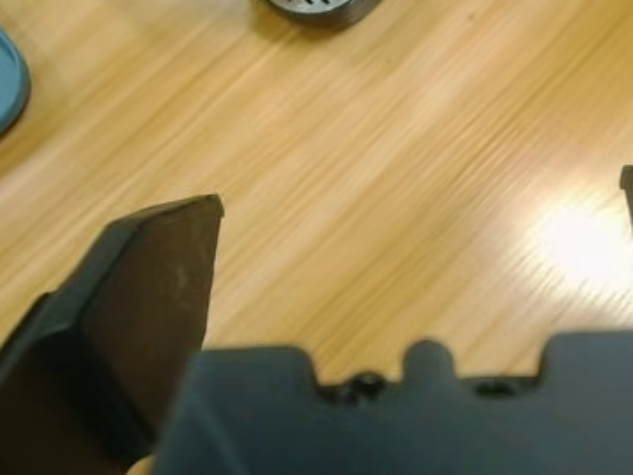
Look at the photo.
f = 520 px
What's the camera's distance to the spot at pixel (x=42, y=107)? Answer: 31 cm
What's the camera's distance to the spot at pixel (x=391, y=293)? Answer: 26 cm
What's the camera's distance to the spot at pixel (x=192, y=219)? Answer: 11 cm
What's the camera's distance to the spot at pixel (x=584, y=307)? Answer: 25 cm
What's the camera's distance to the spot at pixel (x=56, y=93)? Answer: 31 cm
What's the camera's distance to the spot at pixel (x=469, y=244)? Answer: 26 cm
